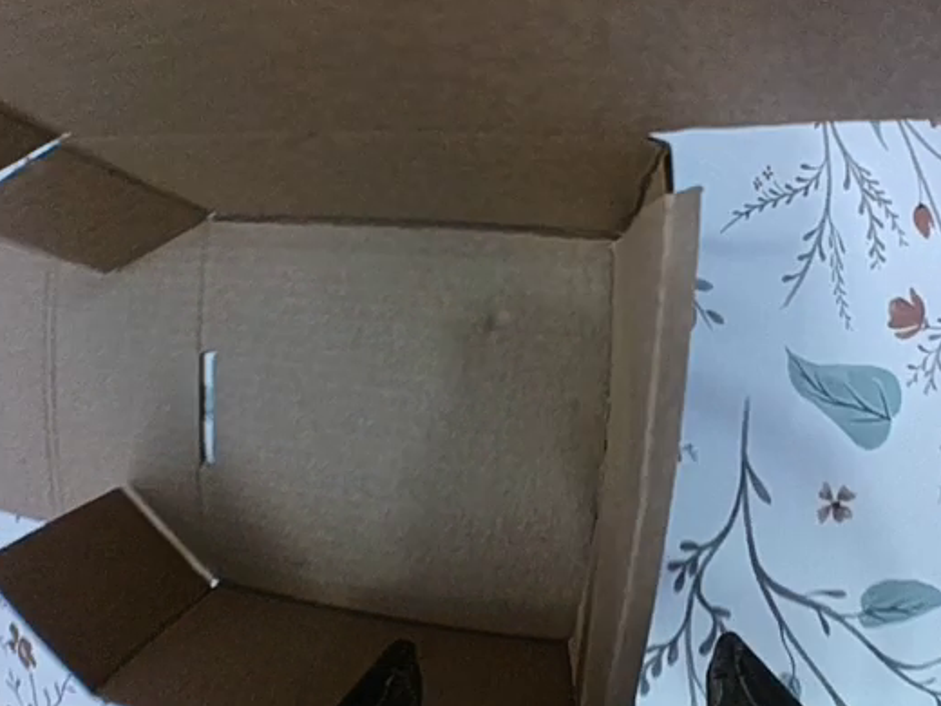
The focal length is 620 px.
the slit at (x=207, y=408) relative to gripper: Left by 9.3 cm, up by 1.2 cm and forward by 6.3 cm
